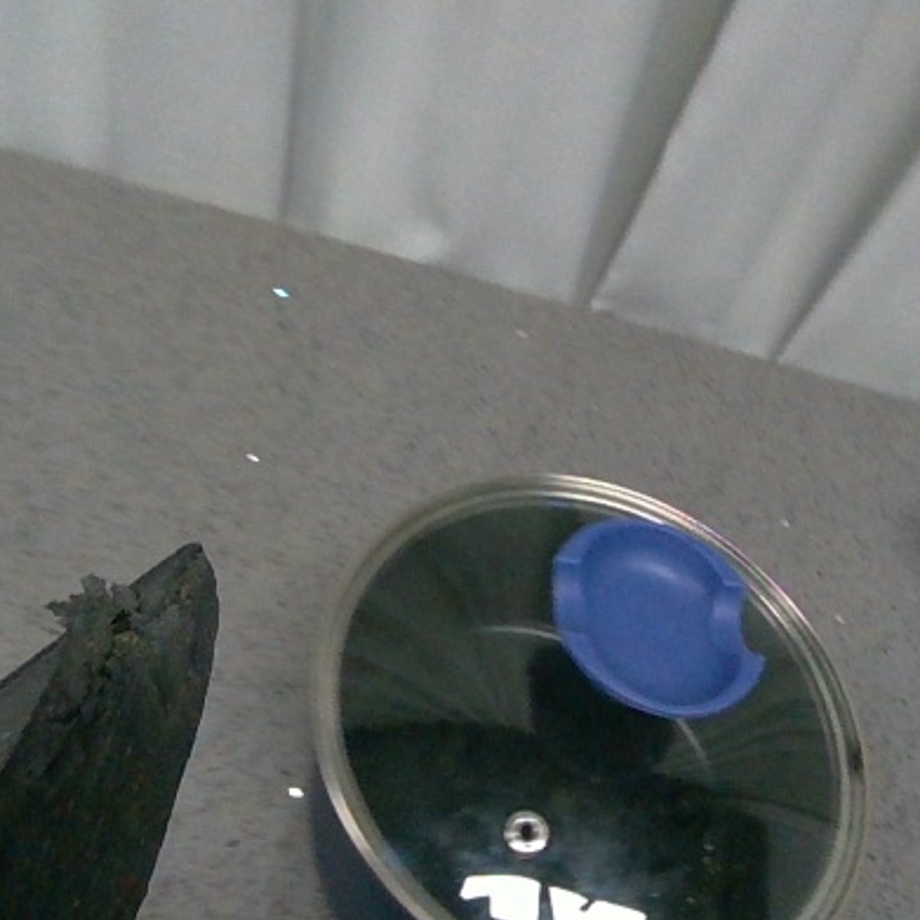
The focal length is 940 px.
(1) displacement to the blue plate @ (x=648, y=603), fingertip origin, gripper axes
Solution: Right 1.0 inches; down 4.2 inches; forward 4.7 inches.
